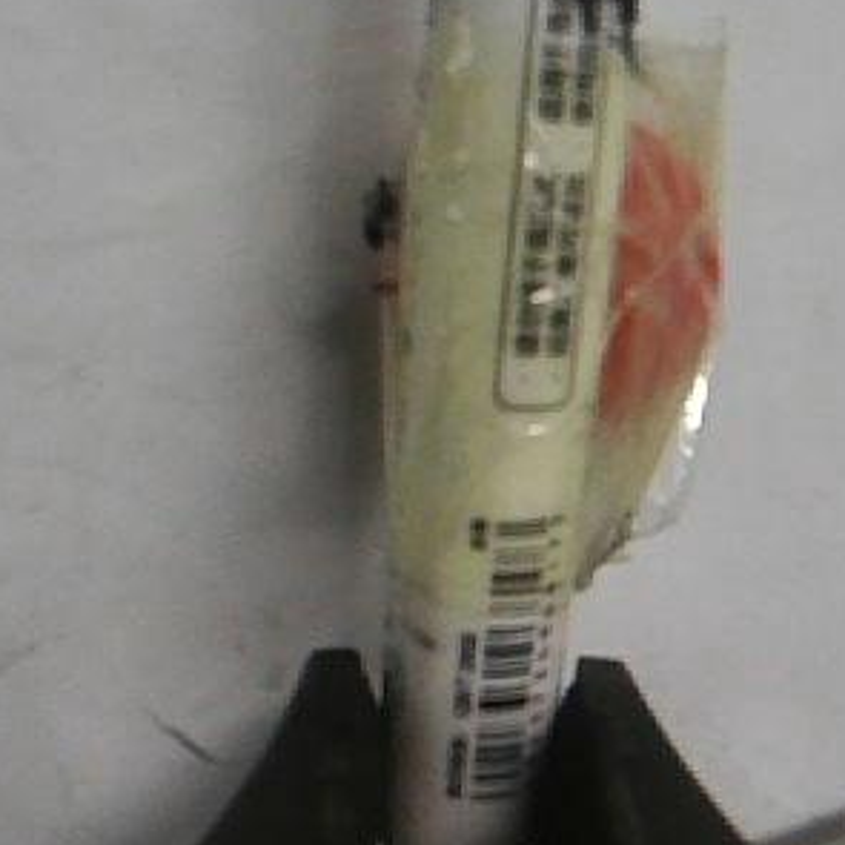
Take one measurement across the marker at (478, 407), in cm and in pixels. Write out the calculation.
True size ≈ 1.6 cm
Edge pixels: (390, 399), (598, 420)
Size in pixels = sqrt((598 - 390)^2 + (420 - 399)^2) = 209 px
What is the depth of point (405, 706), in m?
0.111
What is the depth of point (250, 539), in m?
0.142
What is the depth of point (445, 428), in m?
0.104
